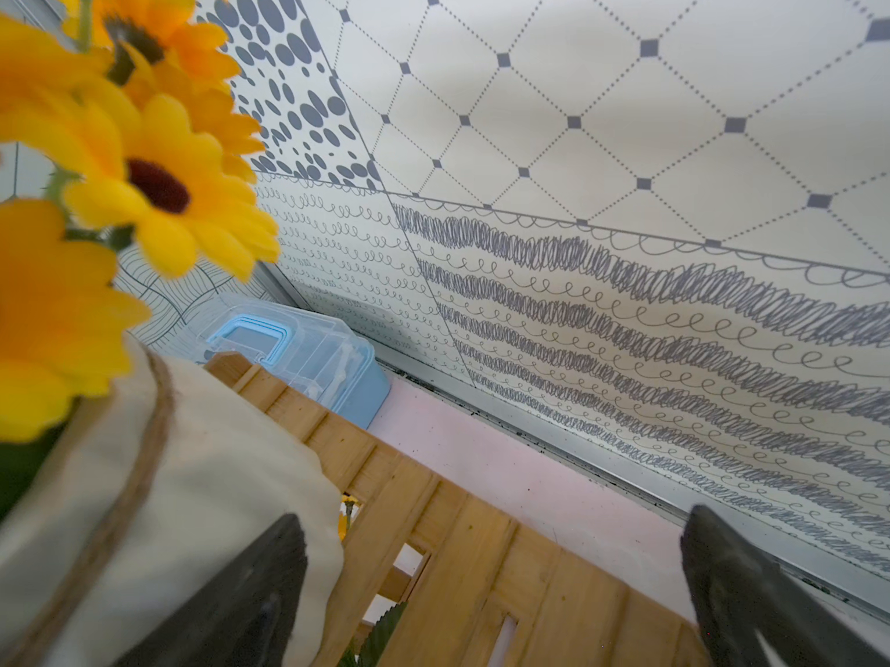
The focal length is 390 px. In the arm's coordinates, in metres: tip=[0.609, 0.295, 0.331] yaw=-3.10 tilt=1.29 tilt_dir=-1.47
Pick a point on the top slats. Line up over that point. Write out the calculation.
Top slats: pixel (478, 544)
Going straight down, the gripper lands at: (509, 569)
Gap right in the image ≈ -0.009 m
Gap up in the image ≈ 0.006 m
Image right, in the arm's axes = (cos(yaw), sin(yaw)) = (cos(-3.10), sin(-3.10)) = (-0.999, -0.042)
Image up, in the arm's axes = (-sin(yaw), cos(yaw)) = (0.042, -0.999)
Move = gap right × image right + gap up × image up = -0.009 × (-0.999, -0.042) + 0.006 × (0.042, -0.999) = (0.009, -0.006) m
New position = tip + move = (0.609, 0.295) + (0.009, -0.006) = (0.618, 0.289) m
Length of the move = √(0.009² + (-0.006)²) = 0.011 m
Lined up already (within 0.02 m)? 0.011 < 0.02, so yes
